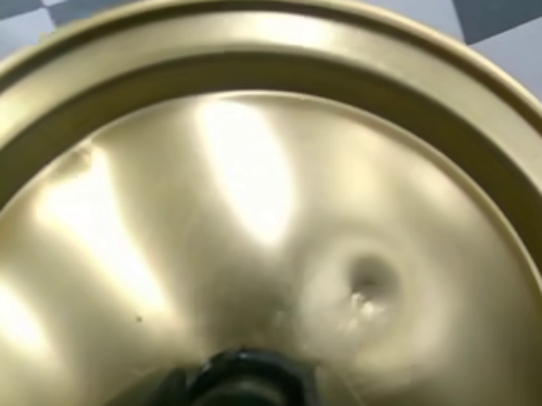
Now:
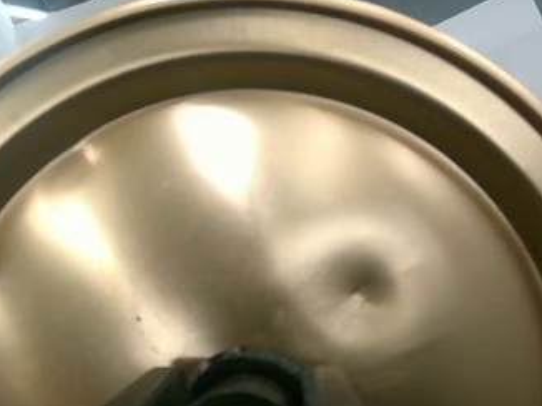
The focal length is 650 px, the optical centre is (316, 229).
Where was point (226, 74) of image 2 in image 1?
moved
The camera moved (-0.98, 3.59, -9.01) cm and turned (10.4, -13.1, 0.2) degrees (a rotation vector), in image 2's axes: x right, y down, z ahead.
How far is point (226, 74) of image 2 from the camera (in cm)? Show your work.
In image 1: it moved, so can't triangulate
Depth by eye ≈ 15.0 cm
